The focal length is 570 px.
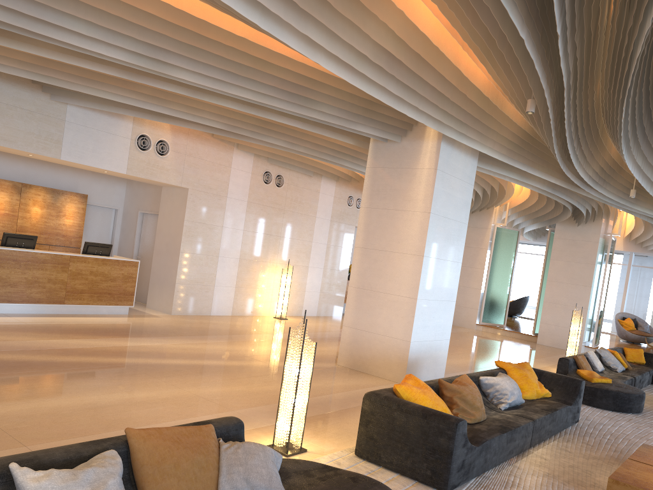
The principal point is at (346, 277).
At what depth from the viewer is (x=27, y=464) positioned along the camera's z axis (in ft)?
8.31

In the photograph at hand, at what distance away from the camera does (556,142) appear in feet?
24.5

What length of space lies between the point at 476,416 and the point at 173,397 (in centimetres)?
307

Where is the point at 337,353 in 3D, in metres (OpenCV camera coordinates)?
(-0.15, 1.33, 9.98)

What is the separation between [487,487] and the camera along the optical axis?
181 inches

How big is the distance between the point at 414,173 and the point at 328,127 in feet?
5.05

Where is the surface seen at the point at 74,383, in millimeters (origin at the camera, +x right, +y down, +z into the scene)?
(-2800, 1092, 5825)

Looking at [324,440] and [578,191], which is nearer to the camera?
[324,440]

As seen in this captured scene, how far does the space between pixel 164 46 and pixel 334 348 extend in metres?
6.01

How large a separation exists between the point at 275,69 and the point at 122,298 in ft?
19.1

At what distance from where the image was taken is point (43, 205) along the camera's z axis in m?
11.4

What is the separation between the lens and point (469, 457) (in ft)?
14.9

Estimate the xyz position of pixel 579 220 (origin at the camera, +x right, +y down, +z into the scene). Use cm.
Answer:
(633, -155, 1535)

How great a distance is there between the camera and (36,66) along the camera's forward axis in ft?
25.5

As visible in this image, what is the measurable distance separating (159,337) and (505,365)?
5294mm

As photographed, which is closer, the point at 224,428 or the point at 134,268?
the point at 224,428

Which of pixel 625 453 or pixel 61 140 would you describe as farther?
pixel 61 140

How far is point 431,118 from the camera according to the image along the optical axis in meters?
7.24

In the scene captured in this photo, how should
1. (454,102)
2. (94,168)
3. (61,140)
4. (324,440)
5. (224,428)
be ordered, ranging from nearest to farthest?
(224,428) → (324,440) → (454,102) → (61,140) → (94,168)

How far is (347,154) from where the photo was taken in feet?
36.4

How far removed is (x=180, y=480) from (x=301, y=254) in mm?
11673

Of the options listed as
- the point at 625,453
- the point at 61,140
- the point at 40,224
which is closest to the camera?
the point at 625,453

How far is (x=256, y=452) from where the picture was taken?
3.25 m
